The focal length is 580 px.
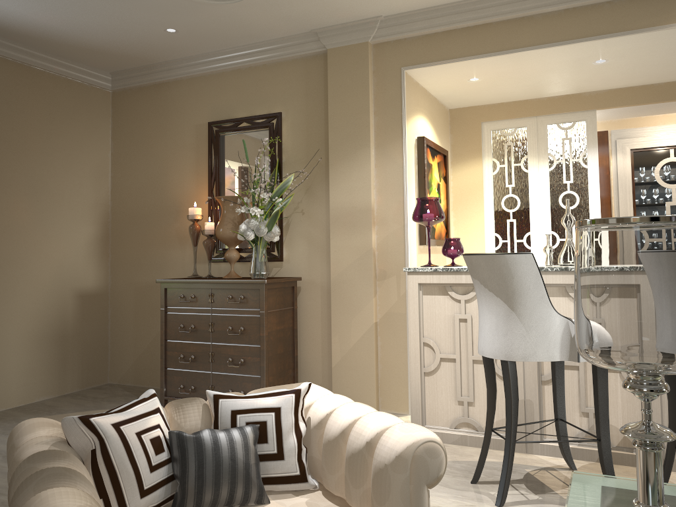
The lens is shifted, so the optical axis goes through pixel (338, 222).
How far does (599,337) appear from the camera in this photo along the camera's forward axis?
1086 millimetres

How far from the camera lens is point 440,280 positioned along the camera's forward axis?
2949 mm

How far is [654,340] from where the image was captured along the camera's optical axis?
1029 mm

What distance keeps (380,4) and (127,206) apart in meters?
2.44

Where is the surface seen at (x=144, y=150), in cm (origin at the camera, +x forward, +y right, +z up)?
(442, -146, 54)

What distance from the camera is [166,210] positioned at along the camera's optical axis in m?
4.30

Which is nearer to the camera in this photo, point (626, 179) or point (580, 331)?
point (580, 331)

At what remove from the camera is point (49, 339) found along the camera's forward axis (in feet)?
13.2

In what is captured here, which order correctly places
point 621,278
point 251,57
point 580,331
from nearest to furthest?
point 621,278 < point 580,331 < point 251,57

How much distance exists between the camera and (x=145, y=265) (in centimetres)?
436

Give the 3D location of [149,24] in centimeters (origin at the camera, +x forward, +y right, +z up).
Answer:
(359, -116, 121)

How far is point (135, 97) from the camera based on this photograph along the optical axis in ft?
14.7

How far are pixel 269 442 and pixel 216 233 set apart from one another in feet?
7.96

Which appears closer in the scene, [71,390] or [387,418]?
[387,418]

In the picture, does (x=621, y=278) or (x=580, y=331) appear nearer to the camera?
(x=621, y=278)

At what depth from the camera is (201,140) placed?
4198 millimetres

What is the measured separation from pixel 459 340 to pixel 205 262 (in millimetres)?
1982

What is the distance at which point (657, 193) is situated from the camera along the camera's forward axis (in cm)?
528

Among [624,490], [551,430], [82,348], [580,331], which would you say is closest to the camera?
[580,331]

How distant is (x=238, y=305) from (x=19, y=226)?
5.31ft

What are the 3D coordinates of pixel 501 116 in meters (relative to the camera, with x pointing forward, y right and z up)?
(4.37, 1.22, 0.79)

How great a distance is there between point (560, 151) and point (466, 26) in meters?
1.32

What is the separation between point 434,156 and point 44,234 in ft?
8.92
